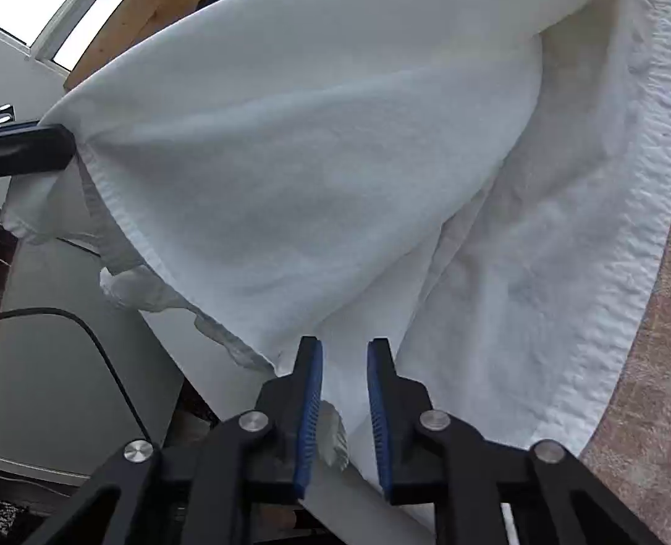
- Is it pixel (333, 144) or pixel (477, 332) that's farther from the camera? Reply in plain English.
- It would be pixel (477, 332).
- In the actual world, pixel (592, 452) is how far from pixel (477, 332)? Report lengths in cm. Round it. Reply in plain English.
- Roughly 8cm.
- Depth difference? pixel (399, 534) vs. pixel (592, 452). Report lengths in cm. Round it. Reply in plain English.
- Pixel (399, 534) sits 4cm further back.
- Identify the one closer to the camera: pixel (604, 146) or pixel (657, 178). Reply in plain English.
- Pixel (657, 178) is closer to the camera.
